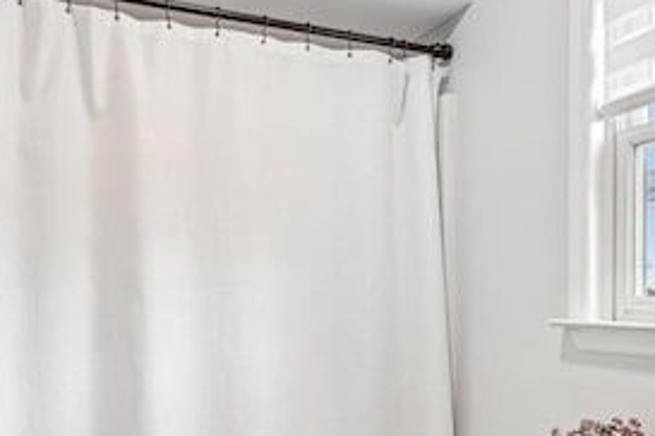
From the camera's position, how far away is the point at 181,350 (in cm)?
200

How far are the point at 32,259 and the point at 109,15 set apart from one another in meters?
0.71

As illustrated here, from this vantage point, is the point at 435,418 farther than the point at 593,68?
Yes

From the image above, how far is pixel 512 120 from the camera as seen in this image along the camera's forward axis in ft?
7.21

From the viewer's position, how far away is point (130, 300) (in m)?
1.97

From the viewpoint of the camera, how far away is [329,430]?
2.18 meters

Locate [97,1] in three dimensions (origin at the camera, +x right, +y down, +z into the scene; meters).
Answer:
(-0.70, -0.65, 2.19)

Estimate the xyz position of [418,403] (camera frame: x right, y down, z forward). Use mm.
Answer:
(293, 608, 2303)

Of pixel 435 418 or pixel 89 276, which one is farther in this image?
pixel 435 418

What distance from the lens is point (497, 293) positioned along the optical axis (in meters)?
2.21

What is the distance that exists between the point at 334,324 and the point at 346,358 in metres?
0.11

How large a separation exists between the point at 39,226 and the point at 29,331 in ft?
0.92

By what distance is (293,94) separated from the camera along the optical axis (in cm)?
224

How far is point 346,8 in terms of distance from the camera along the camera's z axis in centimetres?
244

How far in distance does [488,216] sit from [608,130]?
48 centimetres

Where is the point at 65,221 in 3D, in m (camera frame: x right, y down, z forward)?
(-0.71, 0.01, 1.91)

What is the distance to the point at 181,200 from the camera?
2.05 meters

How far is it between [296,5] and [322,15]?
0.38 feet

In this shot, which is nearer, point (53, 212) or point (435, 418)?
point (53, 212)

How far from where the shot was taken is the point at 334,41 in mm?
2482

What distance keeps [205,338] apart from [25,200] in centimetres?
62
